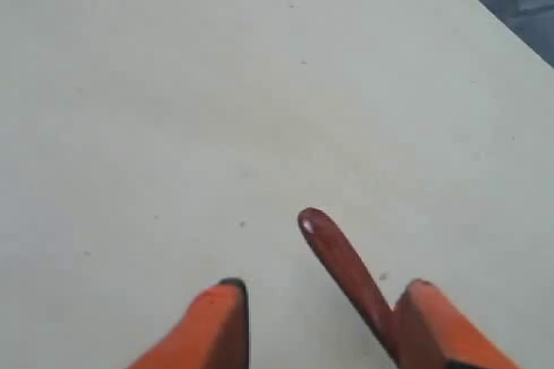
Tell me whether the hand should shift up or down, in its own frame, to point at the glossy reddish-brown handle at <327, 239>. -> down
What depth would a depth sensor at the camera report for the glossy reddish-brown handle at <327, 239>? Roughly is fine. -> 22 cm
